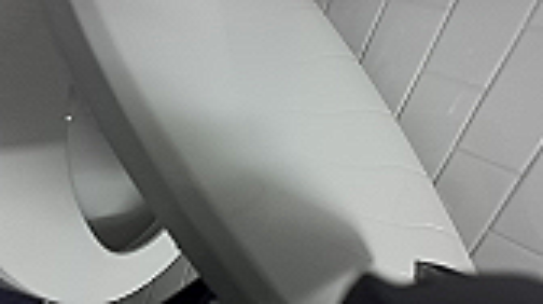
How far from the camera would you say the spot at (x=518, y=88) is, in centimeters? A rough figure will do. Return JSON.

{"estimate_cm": 35}

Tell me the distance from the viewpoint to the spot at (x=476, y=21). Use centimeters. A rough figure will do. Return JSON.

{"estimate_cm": 37}

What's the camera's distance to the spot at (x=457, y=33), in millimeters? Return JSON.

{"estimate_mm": 383}

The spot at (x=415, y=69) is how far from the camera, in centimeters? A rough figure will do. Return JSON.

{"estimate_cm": 41}

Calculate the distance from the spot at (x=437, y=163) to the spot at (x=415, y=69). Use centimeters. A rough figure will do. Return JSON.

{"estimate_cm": 14}

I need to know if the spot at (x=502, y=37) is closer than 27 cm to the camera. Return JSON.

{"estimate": false}

